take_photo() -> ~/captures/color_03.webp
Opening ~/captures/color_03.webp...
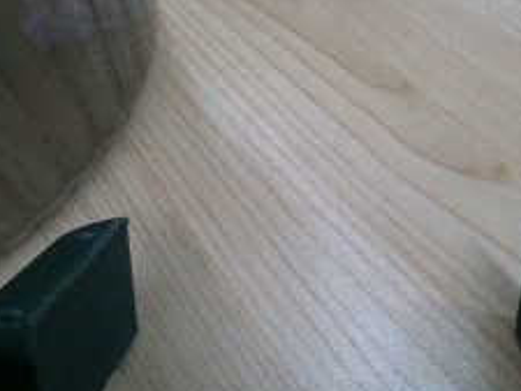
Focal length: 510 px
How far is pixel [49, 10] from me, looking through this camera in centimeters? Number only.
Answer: 9.5
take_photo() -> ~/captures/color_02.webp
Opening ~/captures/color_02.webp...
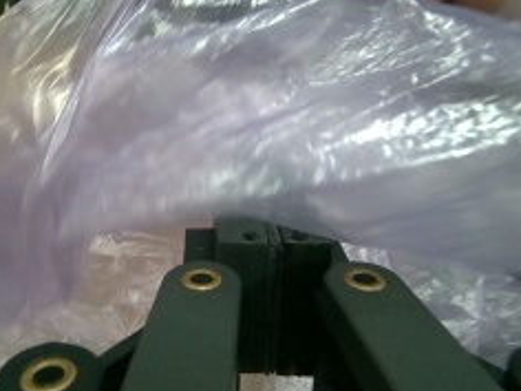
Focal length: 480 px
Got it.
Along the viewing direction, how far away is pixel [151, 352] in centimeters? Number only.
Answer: 5.6
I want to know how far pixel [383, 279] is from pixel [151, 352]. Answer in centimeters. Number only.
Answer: 3.7
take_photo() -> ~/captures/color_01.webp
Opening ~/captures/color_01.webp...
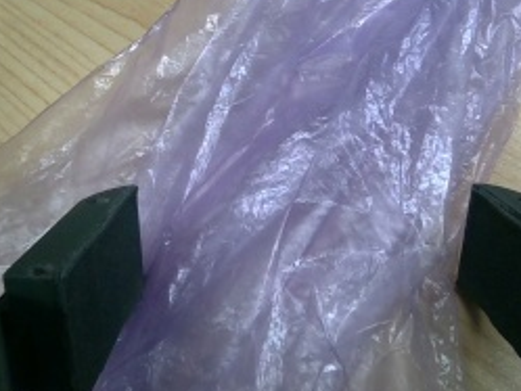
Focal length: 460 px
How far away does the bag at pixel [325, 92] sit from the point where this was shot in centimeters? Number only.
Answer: 12.9
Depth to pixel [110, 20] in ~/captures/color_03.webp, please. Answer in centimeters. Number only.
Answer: 11.1
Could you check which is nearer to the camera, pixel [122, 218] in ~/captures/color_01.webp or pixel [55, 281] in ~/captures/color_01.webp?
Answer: pixel [55, 281] in ~/captures/color_01.webp
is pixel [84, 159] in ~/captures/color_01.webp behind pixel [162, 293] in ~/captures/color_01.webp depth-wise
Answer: Yes
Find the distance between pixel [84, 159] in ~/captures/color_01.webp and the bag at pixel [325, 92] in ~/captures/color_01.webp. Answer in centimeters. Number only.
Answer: 6.9
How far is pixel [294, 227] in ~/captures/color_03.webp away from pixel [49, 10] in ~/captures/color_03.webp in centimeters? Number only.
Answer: 6.4
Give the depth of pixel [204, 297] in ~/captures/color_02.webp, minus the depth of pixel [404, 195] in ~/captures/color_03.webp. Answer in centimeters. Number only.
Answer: -4.9
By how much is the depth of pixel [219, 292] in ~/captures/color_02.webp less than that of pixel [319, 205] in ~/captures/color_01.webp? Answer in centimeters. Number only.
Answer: 4.5
